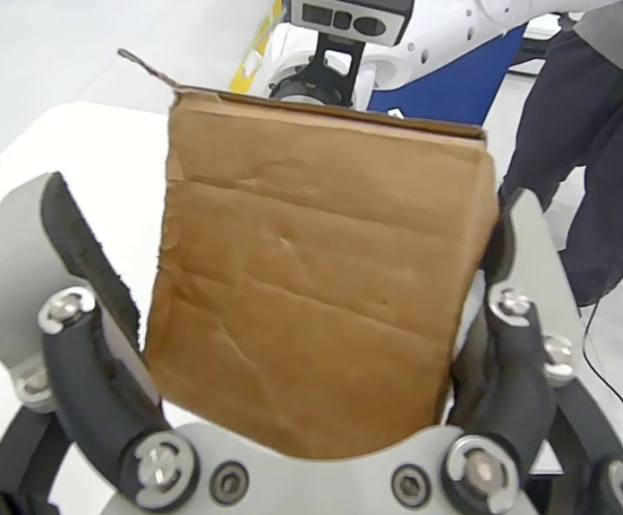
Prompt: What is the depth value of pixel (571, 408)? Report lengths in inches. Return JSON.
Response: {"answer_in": 3.4}

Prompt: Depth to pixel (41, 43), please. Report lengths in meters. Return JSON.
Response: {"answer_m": 1.914}

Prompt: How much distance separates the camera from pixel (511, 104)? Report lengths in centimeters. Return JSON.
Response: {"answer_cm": 210.9}

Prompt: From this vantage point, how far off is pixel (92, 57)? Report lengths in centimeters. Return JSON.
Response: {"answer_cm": 189.0}

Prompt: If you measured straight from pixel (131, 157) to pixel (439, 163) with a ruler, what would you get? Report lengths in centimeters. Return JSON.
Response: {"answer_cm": 56.7}

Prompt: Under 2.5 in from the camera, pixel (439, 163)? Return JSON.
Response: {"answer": false}

